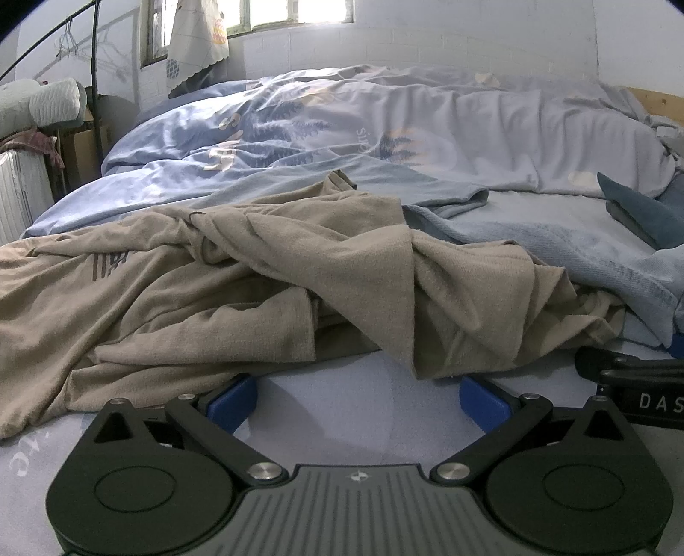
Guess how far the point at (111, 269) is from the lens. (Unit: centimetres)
17.8 cm
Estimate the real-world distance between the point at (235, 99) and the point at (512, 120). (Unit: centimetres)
73.4 cm
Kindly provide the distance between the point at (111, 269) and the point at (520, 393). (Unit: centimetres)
27.0 cm
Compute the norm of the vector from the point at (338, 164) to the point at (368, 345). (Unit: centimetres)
41.1 cm
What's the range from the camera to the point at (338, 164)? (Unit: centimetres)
49.2 cm
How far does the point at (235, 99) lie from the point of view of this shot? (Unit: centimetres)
71.0 cm
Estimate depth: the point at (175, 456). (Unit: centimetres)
5.8 cm
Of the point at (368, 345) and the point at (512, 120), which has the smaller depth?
the point at (368, 345)
